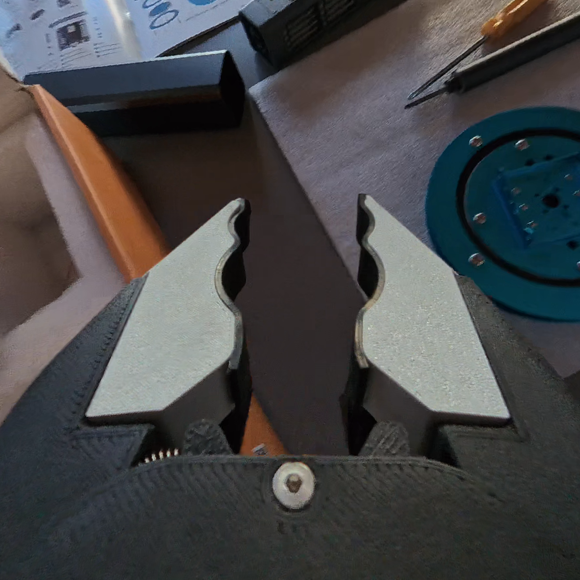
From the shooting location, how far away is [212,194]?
26.9 centimetres

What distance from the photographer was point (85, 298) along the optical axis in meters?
0.19

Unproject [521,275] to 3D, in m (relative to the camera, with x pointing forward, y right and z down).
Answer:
(0.175, 0.115, -0.009)

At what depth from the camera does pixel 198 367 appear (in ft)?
0.25

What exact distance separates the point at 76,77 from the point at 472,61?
304mm

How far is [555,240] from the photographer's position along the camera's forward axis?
0.17 meters

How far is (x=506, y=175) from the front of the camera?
0.18m

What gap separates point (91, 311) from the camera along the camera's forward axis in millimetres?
190

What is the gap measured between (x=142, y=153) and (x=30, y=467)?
0.28 metres

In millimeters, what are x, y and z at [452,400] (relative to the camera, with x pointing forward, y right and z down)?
(67, 29, 19)

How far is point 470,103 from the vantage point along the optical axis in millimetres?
230

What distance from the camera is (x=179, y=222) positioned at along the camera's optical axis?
27.0cm

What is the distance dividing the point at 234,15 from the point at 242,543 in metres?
0.38

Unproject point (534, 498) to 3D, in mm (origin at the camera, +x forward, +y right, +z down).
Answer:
(56, 35, 29)

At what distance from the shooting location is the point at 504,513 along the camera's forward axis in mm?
52
